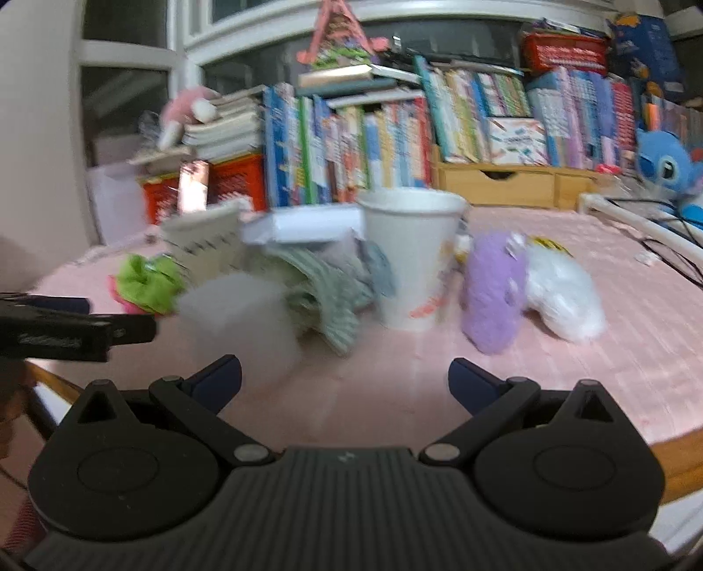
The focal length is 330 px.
[INFO] deeper object, the spot at 326,313 vs the spot at 606,422: the spot at 326,313
[INFO] the spot at 458,81 distance to camera: 57 centimetres
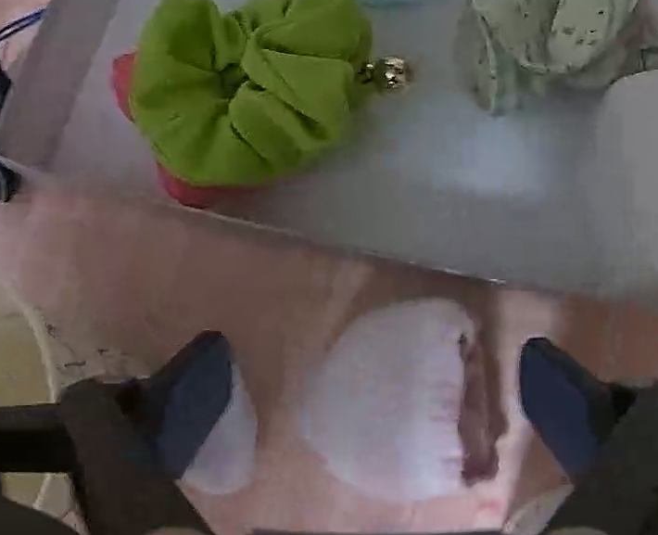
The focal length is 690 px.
[INFO] deeper object, the spot at 241,69 vs the spot at 97,279: the spot at 97,279
[INFO] the spot at 165,213 distance to camera: 25 centimetres
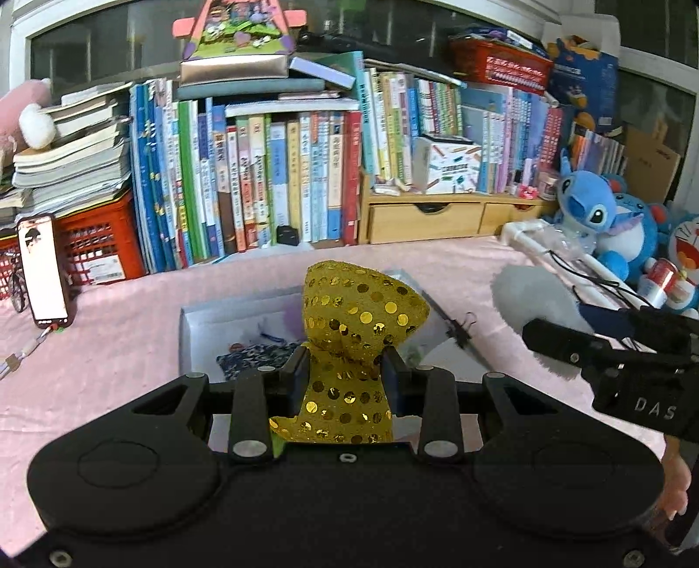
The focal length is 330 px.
[INFO] deeper object, the spot at 550,320 vs the spot at 610,277: the spot at 610,277
[INFO] the spot at 515,285 distance to camera: 17 centimetres
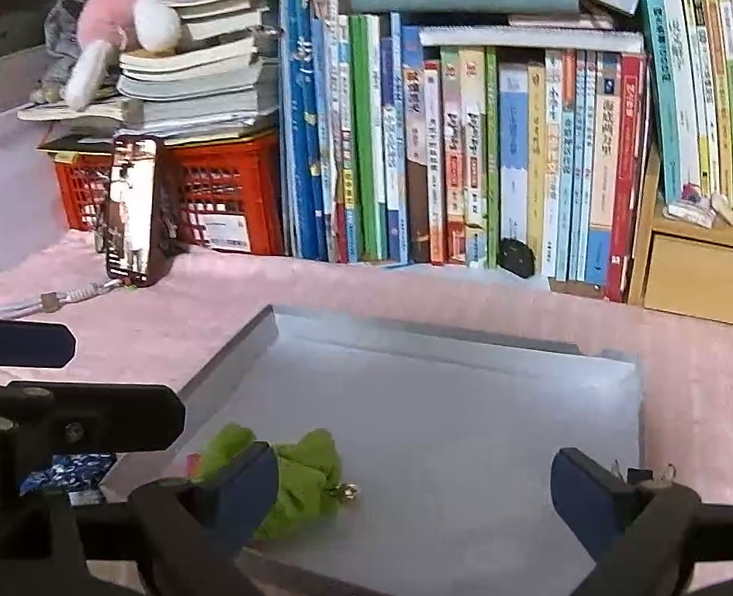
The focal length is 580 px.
[INFO] deeper object, the spot at 140,511 vs the spot at 348,119: the spot at 348,119
[INFO] the spot at 663,469 distance to camera: 32 centimetres
